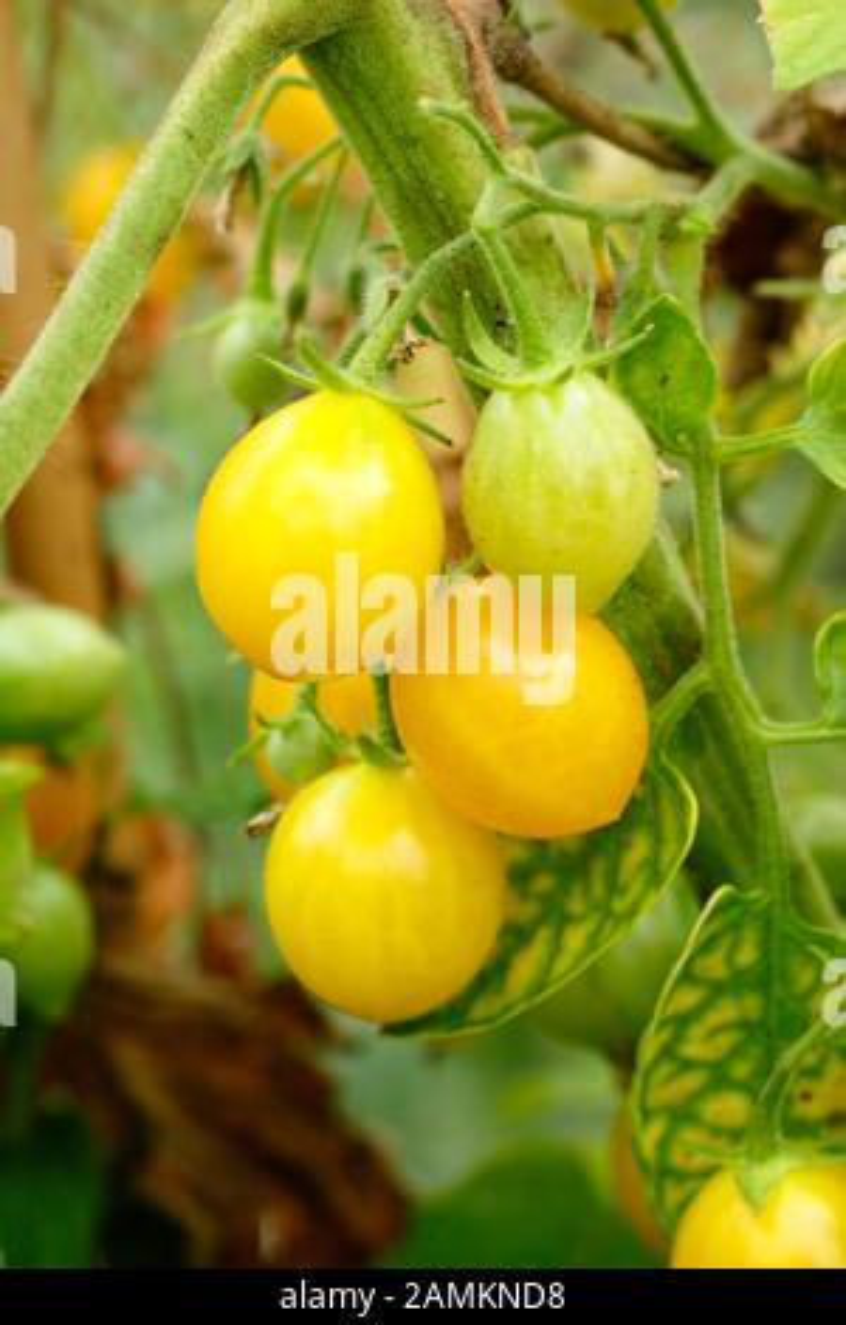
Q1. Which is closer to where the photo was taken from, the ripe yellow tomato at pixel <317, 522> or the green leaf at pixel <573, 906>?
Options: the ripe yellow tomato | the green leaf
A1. the ripe yellow tomato

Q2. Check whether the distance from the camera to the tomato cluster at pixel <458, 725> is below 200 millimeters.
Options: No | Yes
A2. No

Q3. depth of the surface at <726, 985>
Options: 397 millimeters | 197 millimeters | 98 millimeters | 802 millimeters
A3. 397 millimeters

